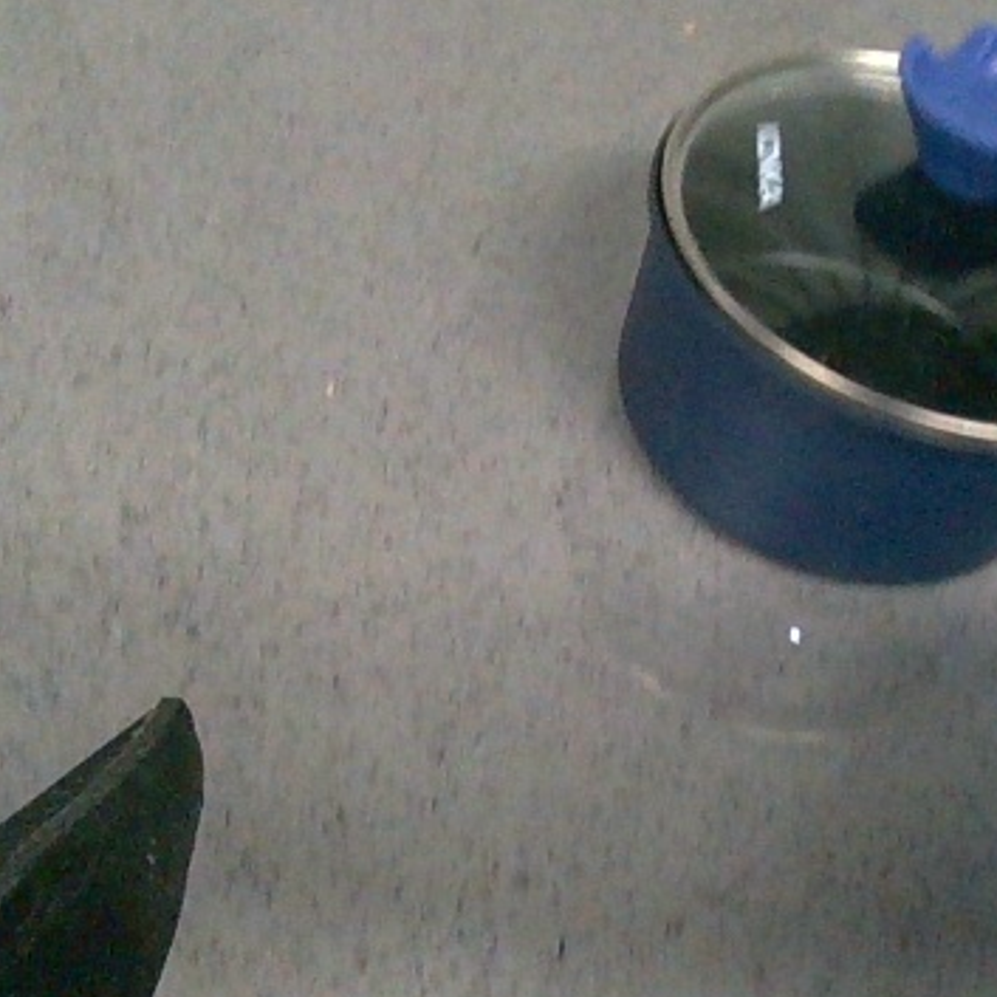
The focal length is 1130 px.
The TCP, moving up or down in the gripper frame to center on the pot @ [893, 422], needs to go 53 millimetres down.
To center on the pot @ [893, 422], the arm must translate right.
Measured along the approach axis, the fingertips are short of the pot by 178 millimetres.
